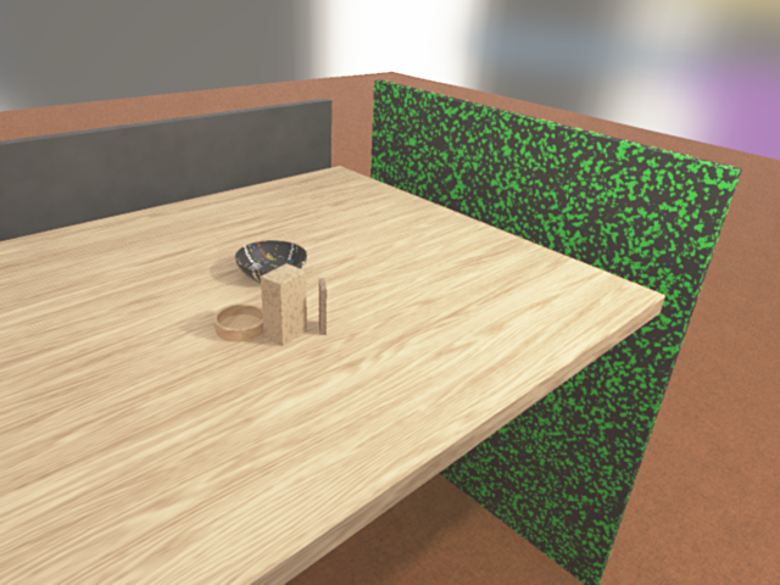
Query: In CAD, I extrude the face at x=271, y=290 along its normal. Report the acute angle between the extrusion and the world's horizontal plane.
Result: approx. 0 deg
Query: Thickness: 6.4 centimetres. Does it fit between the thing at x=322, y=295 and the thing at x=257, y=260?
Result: yes
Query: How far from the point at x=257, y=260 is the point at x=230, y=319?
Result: approx. 15.0 centimetres
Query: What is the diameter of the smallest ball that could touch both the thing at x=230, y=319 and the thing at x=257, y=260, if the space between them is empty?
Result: approx. 6.1 centimetres
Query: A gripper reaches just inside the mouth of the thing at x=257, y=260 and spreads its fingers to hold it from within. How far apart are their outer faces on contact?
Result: approx. 9.1 centimetres
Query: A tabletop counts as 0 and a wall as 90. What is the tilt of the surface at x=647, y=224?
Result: approx. 90 deg
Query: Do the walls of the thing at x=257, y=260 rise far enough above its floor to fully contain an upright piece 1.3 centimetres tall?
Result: yes
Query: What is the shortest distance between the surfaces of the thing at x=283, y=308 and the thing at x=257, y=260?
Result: approx. 7.8 centimetres
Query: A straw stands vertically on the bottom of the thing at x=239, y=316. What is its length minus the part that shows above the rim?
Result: approx. 1.2 centimetres
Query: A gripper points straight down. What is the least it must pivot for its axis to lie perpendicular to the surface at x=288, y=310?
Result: approx. 90 deg
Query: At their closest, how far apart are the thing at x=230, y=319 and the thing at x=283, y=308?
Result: approx. 0.4 centimetres
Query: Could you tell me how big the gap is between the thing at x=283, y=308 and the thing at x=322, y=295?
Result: approx. 1.4 centimetres
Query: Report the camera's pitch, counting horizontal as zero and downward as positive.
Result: approx. 29 deg
